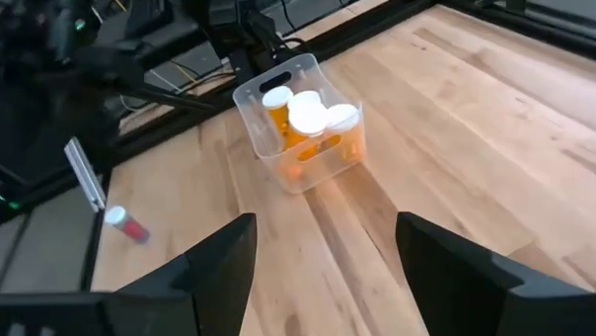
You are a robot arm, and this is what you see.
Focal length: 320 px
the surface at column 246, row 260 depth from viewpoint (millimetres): 91
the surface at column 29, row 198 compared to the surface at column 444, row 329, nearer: surface at column 444, row 329
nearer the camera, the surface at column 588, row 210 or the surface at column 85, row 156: surface at column 588, row 210
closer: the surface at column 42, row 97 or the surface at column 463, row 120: surface at column 42, row 97
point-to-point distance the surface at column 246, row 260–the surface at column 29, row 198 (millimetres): 754
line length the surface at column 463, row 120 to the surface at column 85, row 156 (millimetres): 622
